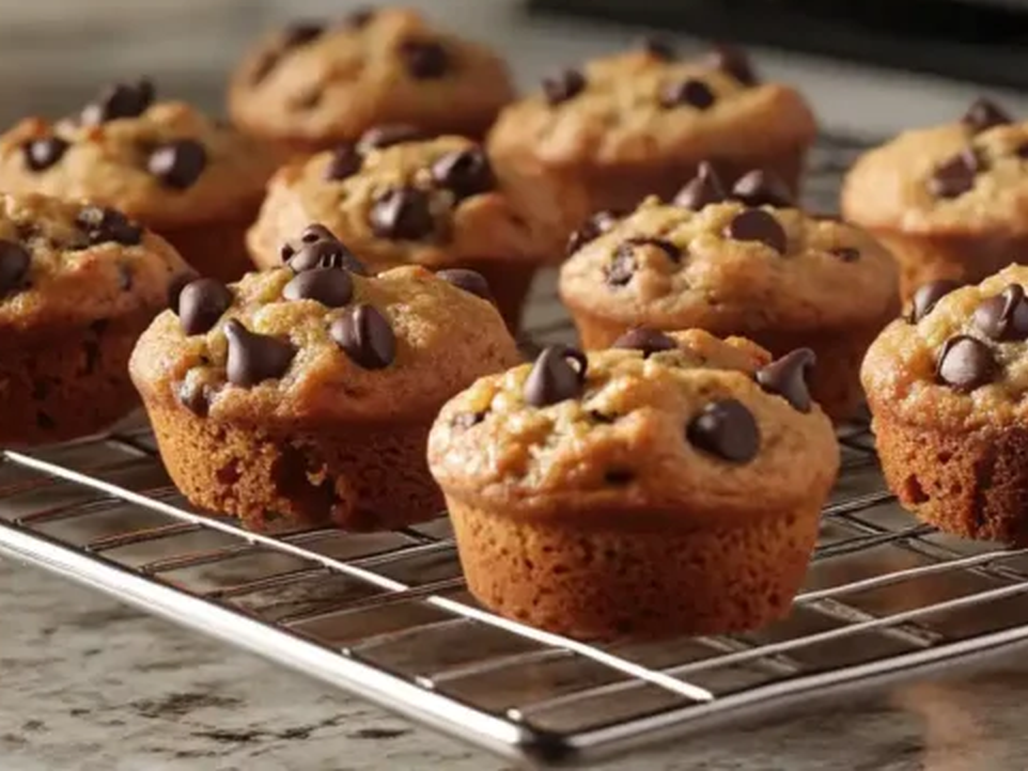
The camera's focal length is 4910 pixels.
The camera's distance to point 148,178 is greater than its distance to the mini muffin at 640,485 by 17 cm.
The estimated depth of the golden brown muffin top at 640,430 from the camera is 64 cm.
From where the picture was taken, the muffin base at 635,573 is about 65 cm away.
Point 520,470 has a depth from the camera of 65 cm.
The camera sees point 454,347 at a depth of 70 cm.
